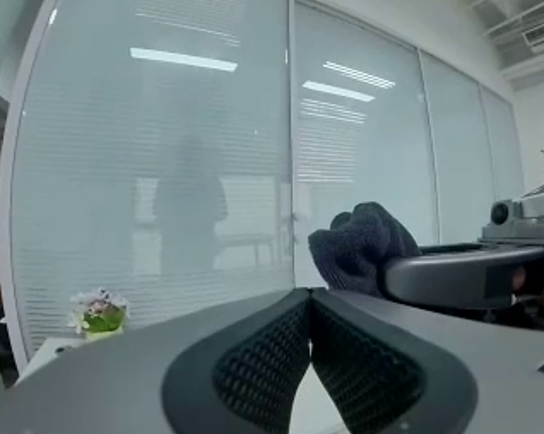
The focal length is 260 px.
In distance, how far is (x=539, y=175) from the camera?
6.516 feet

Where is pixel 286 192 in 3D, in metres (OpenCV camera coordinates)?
(0.059, -0.102, 1.070)

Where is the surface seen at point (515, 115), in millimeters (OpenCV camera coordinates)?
(2843, -1067, 2064)

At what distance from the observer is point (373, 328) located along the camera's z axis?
7.4cm

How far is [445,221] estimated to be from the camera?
58.53 inches

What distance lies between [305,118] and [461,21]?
2.163 metres

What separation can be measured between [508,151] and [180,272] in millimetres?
3004

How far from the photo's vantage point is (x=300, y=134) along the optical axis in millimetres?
1075

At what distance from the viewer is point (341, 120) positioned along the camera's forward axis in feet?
3.773

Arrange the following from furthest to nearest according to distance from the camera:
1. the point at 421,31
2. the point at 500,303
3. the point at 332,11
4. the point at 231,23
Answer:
1. the point at 421,31
2. the point at 332,11
3. the point at 231,23
4. the point at 500,303

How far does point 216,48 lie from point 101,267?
0.935 m

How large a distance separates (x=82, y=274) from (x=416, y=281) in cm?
102.9

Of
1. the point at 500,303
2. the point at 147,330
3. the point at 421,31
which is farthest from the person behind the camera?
the point at 421,31

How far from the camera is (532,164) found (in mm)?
2026

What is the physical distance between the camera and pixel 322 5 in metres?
1.062

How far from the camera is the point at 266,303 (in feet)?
0.327

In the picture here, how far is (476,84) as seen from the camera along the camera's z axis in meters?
1.660

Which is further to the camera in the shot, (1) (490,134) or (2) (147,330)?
(1) (490,134)

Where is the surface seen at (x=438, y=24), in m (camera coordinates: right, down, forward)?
(1.327, -1.510, 1.429)

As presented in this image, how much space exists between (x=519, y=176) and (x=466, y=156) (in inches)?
50.89

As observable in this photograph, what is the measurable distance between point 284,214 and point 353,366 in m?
0.995

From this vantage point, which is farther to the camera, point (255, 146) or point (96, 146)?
point (255, 146)
